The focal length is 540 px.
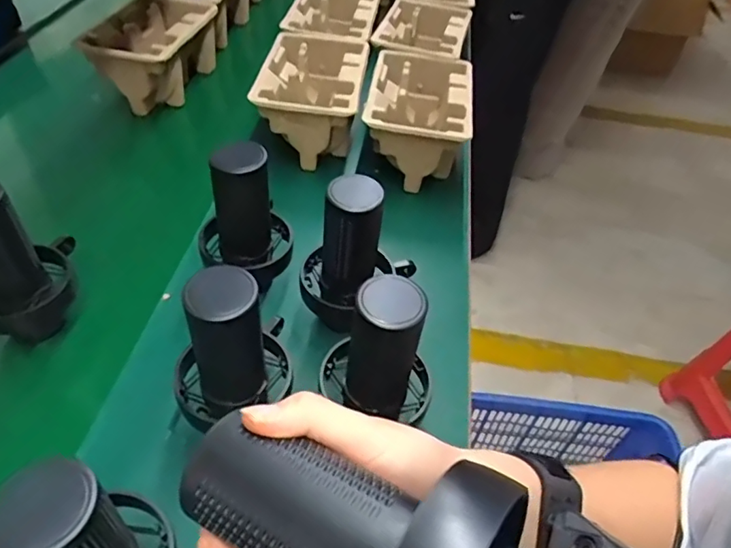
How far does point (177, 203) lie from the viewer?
88.1 cm

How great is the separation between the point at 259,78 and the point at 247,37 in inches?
17.09

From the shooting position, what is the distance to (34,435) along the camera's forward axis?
575mm

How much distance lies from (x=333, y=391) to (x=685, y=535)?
27.9 cm

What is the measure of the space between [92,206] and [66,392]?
36.6 cm

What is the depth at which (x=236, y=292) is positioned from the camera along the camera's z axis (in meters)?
0.39

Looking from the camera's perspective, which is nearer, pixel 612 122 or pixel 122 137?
pixel 122 137

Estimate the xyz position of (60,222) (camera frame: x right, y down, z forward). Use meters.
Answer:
(-0.477, -0.081, 0.842)

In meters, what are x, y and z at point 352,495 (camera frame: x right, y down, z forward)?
(-0.005, 0.086, 0.209)

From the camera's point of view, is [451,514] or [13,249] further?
[13,249]

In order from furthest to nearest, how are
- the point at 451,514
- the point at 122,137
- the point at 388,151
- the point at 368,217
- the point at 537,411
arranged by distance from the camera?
the point at 537,411 → the point at 122,137 → the point at 388,151 → the point at 368,217 → the point at 451,514

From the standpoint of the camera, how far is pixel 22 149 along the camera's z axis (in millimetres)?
822

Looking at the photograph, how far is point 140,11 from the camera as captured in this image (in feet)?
2.80

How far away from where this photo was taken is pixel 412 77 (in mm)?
830

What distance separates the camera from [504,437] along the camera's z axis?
1103mm

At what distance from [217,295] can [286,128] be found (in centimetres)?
39.3

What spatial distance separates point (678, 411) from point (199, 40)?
1.39 m

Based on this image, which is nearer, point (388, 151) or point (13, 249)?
point (13, 249)

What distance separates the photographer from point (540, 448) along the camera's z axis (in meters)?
1.13

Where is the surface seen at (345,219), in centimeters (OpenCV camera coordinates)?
(-1.8, -4.8, 47.2)

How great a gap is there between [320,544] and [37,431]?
1.668 ft

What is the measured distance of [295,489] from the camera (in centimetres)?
21.5

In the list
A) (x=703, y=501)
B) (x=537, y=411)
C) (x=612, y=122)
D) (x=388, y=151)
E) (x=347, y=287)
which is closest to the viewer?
(x=703, y=501)
